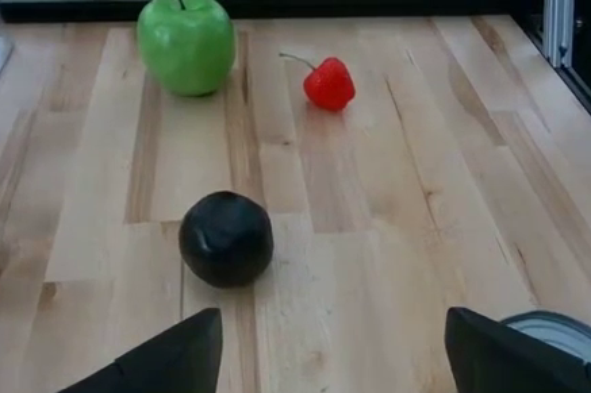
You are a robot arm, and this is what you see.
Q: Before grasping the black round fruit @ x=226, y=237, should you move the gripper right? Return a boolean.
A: False
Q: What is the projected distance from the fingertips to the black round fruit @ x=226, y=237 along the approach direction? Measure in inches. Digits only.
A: 5.3
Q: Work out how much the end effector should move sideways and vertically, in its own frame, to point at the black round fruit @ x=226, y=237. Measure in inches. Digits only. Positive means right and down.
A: (-2.0, 0.9)
